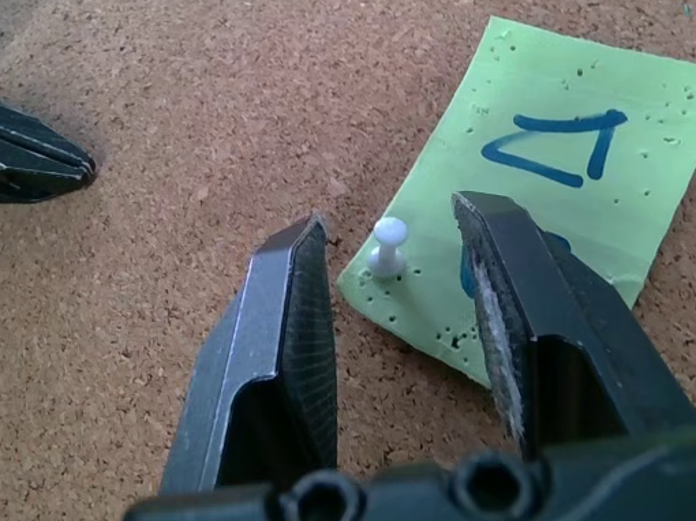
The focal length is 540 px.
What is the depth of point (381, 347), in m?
0.112
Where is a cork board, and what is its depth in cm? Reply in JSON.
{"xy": [254, 44], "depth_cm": 15.9}
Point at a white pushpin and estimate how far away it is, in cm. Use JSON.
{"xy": [386, 262], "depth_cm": 11.3}
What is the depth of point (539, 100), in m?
0.125
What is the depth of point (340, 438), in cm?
10.6
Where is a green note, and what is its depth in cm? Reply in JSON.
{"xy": [590, 132], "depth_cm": 11.9}
